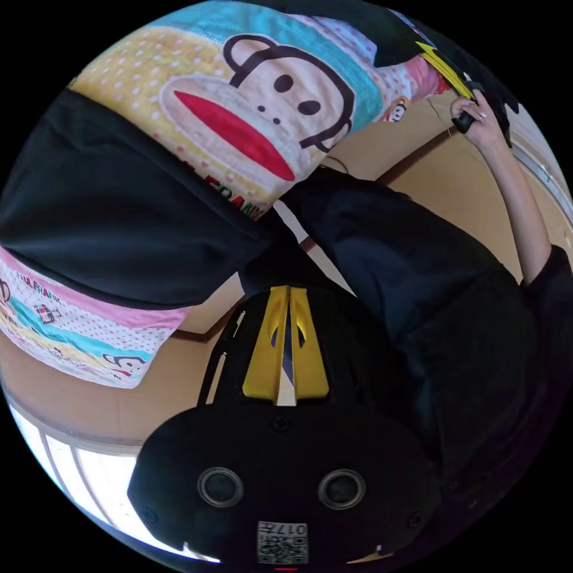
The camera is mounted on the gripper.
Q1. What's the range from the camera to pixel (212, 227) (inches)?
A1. 6.1

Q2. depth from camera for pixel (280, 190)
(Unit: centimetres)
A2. 16.3

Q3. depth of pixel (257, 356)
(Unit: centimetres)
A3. 7.5

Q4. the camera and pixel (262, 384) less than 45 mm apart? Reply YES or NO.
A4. NO.

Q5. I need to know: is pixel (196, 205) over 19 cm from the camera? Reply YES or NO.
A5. NO.

